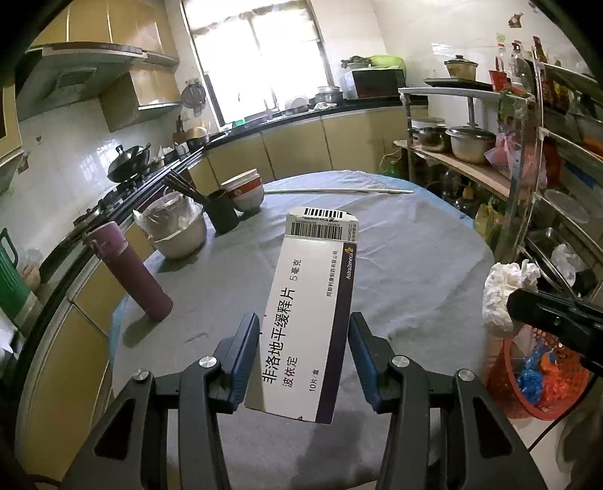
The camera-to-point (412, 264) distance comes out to 35.9 cm.
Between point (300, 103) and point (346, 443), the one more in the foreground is point (346, 443).
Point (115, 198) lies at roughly 77.8 cm from the camera.
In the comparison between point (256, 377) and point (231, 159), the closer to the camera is point (256, 377).
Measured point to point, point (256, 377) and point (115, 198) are 111.5 cm apart.
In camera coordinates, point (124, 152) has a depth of 90.5 cm.
